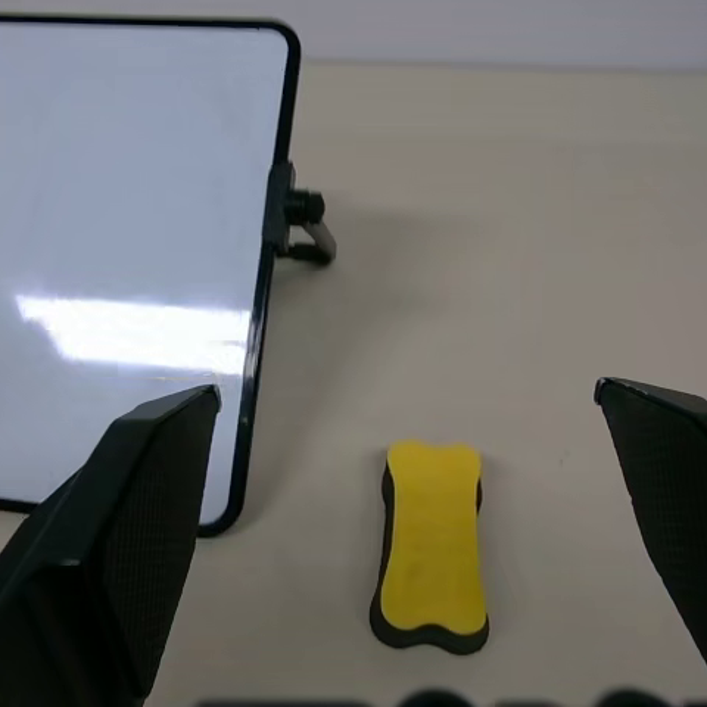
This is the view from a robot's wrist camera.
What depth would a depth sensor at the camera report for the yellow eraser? The depth at the yellow eraser is 19.0cm.
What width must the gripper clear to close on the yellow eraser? Edge to edge, the yellow eraser spans 3.2cm.
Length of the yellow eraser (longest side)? The longest side of the yellow eraser is approximately 7.1cm.
